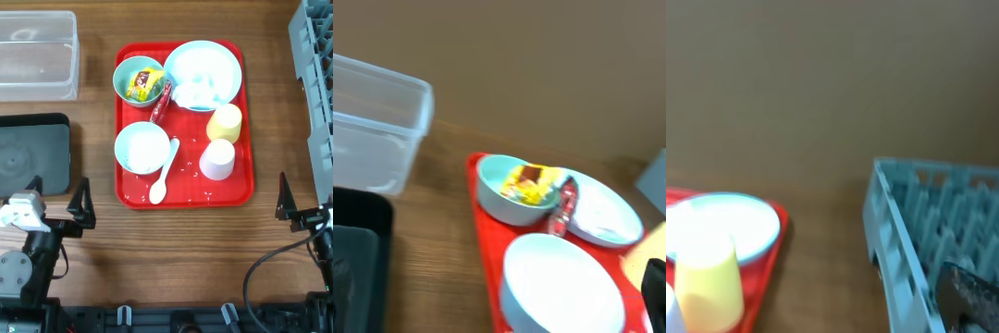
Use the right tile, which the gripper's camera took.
Question: How far does the yellow cup at [711, 268] lie from the point of view of this shot? [millimetres]
Answer: 282 mm.

Question: How far is the yellow cup at [711, 268] laterally from where the fingertips are? [millimetres]
Answer: 77 mm left.

